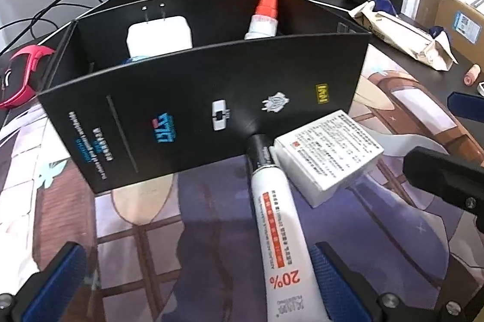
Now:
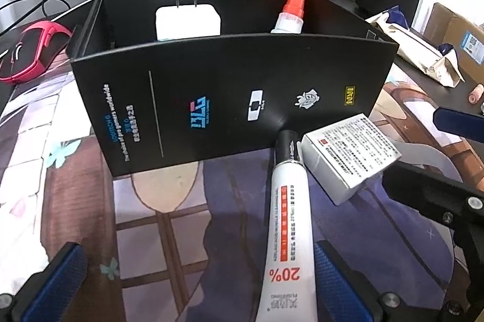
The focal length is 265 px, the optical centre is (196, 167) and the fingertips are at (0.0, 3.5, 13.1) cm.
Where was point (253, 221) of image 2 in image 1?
[225, 229]
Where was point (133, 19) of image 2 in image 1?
[106, 39]
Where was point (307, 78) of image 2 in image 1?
[275, 82]
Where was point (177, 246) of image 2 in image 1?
[152, 257]
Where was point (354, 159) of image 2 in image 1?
[329, 159]
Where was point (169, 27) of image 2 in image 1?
[140, 44]
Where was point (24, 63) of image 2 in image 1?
[14, 89]
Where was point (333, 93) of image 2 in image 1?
[303, 93]
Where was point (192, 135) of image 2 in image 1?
[162, 149]
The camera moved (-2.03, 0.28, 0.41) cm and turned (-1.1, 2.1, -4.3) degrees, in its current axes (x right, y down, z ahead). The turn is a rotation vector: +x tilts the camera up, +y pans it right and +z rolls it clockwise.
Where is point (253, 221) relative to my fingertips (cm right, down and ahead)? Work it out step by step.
In image 1: (225, 229)
Lens distortion: small
Without the rotation = (225, 229) rotated by (1.1, -2.1, 4.3) degrees = (211, 225)
Shift in x = 211 - 253 = -42 px
Pixels from centre = 211 - 196 = 15 px
Depth = (focal length × move right - pixels from centre × move ahead) / shift = (265 × (-2.03) - 15 × 0.41) / (-42) = (-537.95 - 6.15) / (-42) = -544.1 / (-42) = 13.0 cm
Right of the camera = (x - centre x) × depth / focal length = (253 - 196) × 13.0 / 265 = 2.8 cm
Down from the camera = (y - centre y) × depth / focal length = (221 - 167) × 13.0 / 265 = 2.6 cm
Offset = (right, down, depth) - fingertips = (2.8, 2.6, 13.0) - (0.0, 3.5, 13.1) = (2.8, -0.9, -0.1) cm
Between the fingers? maybe
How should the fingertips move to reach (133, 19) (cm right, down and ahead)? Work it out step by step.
In image 1: (106, 39)
Lens distortion: large, but it has little effect on this depth
Without the rotation = (106, 39) rotated by (1.1, -2.1, 4.3) degrees = (104, 24)
Shift in x = 104 - 133 = -29 px
Pixels from centre = 104 - 196 = -92 px
Depth = (focal length × move right - pixels from centre × move ahead) / shift = (265 × (-2.03) - (-92) × 0.41) / (-29) = (-537.95 - (-37.72)) / (-29) = -500.23 / (-29) = 17.2 cm
Right of the camera ≈ -4.7 cm
Down from the camera ≈ -11.1 cm
Offset = (right, down, depth) - fingertips = (-4.7, -11.1, 17.2) - (0.0, 3.5, 13.1) = (-4.7, -14.6, 4.1) cm
Between the fingers? no
